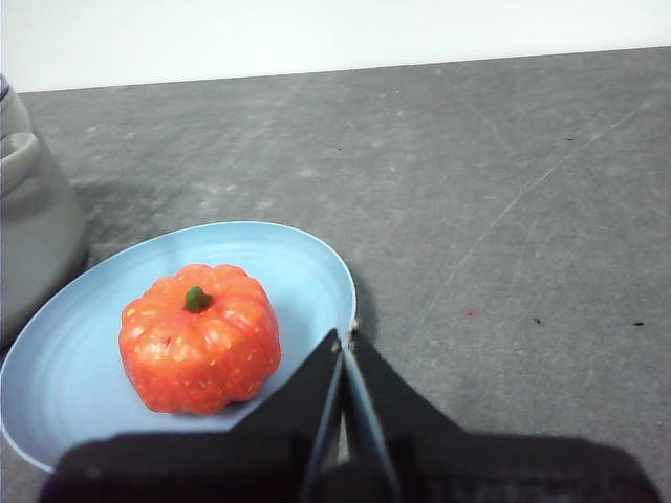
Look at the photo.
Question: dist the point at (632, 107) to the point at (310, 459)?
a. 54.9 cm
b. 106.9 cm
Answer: a

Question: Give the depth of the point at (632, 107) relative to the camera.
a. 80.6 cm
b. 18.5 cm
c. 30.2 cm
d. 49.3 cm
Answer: d

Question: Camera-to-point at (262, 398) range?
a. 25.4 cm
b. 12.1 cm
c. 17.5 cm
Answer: a

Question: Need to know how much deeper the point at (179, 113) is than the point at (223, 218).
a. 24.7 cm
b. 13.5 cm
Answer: a

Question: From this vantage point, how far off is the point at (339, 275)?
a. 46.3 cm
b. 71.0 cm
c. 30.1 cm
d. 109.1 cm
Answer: c

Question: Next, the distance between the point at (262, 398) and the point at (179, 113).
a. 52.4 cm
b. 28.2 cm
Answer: a

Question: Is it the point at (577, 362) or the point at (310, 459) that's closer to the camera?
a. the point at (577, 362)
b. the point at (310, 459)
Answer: b

